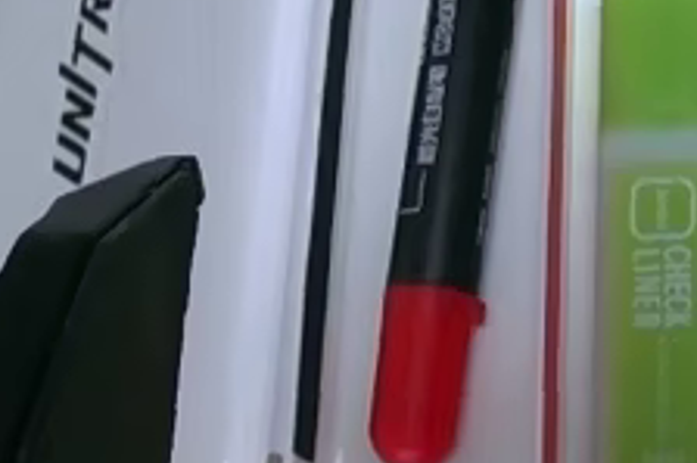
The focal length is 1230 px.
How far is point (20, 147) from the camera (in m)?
0.202
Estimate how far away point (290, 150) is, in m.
0.254
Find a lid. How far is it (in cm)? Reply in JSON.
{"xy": [664, 17], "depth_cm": 24.8}
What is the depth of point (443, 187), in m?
0.235
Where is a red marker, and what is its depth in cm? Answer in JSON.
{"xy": [430, 327], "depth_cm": 23.3}
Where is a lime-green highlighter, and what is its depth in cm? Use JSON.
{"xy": [664, 362], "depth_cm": 22.7}
